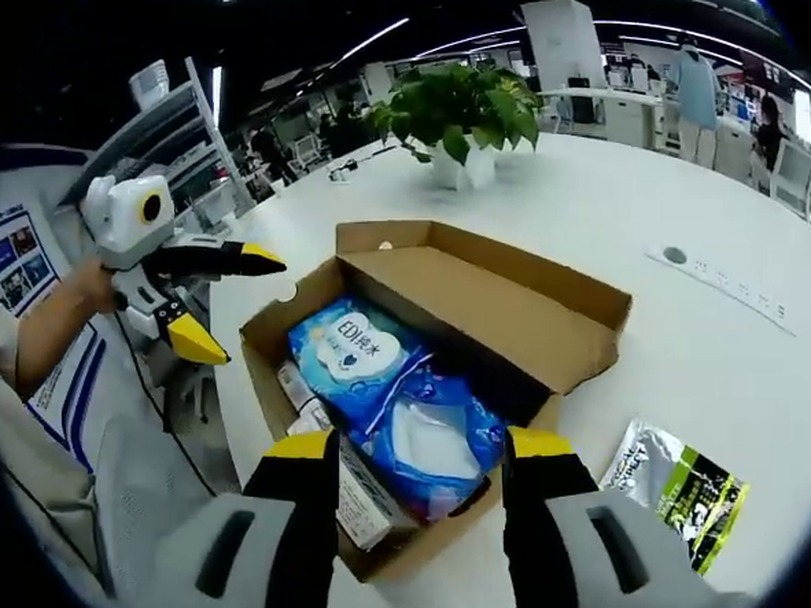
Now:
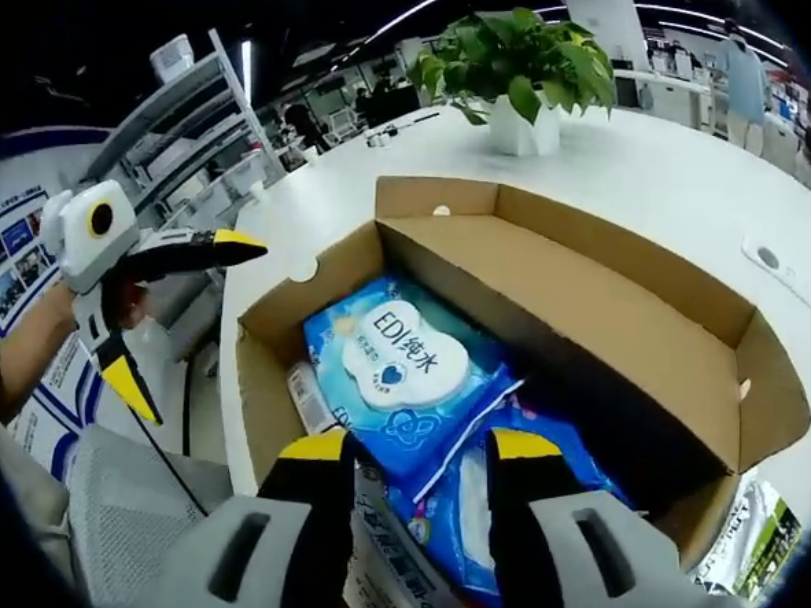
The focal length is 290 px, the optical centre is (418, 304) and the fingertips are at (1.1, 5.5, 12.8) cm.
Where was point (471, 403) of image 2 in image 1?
[399, 371]
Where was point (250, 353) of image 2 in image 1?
[251, 353]
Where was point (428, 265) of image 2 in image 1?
[374, 288]
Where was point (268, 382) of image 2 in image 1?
[265, 374]
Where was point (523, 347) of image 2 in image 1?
[430, 334]
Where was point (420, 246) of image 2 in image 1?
[368, 275]
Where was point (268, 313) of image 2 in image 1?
[261, 325]
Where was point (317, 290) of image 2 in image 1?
[297, 308]
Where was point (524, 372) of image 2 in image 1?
[433, 350]
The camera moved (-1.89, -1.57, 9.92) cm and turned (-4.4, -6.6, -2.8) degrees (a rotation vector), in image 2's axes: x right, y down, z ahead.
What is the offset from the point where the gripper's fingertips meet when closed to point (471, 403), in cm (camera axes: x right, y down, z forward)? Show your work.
Same point in image 1: (399, 371)
Lens distortion: too large to triangulate
Depth: about 15.3 cm
Right of the camera: about 2.9 cm
Down from the camera: about 5.5 cm
From the fingertips = (right, down, depth) - fingertips = (2.9, 5.5, 15.3) - (1.1, 5.5, 12.8) = (1.8, 0.0, 2.5) cm
Between the fingers? no
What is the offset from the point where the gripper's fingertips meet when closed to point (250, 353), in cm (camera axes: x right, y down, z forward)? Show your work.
Same point in image 1: (251, 353)
Lens distortion: too large to triangulate
Depth: about 19.9 cm
Right of the camera: about -13.3 cm
Down from the camera: about 3.8 cm
From the fingertips = (right, down, depth) - fingertips = (-13.3, 3.8, 19.9) - (1.1, 5.5, 12.8) = (-14.4, -1.7, 7.1) cm
Between the fingers? no
